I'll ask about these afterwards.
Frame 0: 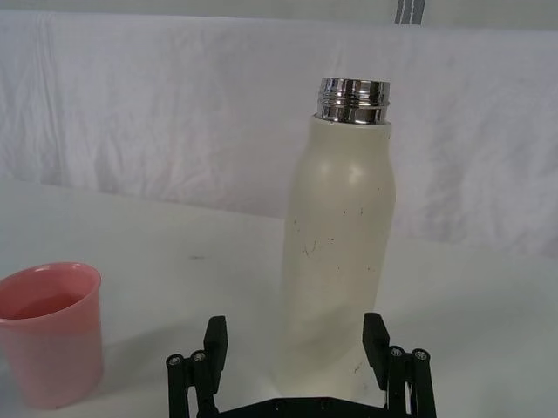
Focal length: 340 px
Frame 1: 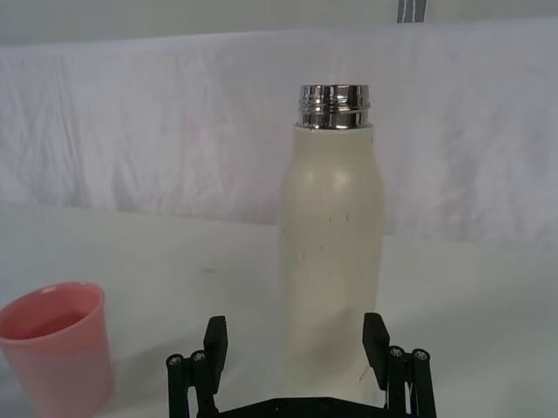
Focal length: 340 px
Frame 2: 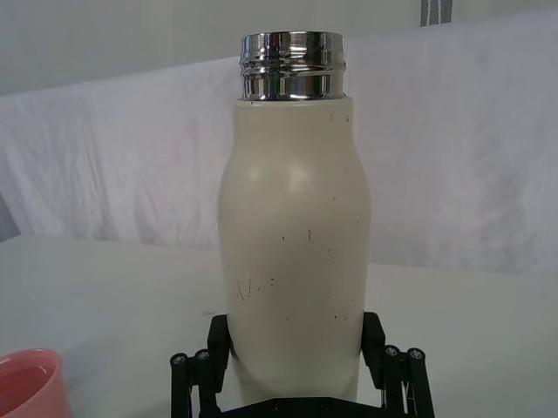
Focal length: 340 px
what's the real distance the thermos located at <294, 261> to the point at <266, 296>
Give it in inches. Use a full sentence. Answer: The Euclidean distance from the thermos located at <294, 261> to the point at <266, 296> measures 0.8 in.
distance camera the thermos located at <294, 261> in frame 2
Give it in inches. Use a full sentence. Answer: By my estimate, the thermos located at <294, 261> in frame 2 is 5.1 in from the camera.
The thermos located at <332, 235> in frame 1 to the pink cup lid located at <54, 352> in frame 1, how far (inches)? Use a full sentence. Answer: A straight line from the thermos located at <332, 235> in frame 1 to the pink cup lid located at <54, 352> in frame 1 would be 7.5 in long.
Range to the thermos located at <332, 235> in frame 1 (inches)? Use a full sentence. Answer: The photo places the thermos located at <332, 235> in frame 1 at a depth of 7.4 in.
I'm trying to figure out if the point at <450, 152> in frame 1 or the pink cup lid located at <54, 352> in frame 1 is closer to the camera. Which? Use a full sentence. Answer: Measured from the camera, the closer of the point at <450, 152> in frame 1 and the pink cup lid located at <54, 352> in frame 1 is the pink cup lid located at <54, 352> in frame 1.
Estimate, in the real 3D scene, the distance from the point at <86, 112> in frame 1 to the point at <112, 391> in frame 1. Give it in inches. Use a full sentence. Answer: From the point at <86, 112> in frame 1 to the point at <112, 391> in frame 1 it is 23.0 in.
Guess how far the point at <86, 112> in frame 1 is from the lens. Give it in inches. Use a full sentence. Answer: From where the picture was taken, the point at <86, 112> in frame 1 is about 26.5 in away.
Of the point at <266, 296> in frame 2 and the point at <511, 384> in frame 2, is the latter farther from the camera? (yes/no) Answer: Yes
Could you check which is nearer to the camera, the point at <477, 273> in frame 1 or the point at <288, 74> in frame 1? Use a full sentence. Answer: Of the point at <477, 273> in frame 1 and the point at <288, 74> in frame 1, the camera is closer to the point at <477, 273> in frame 1.
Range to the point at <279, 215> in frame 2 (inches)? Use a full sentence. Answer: Measured from the camera, the point at <279, 215> in frame 2 is 4.8 in away.
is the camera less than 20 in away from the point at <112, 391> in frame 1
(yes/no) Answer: Yes
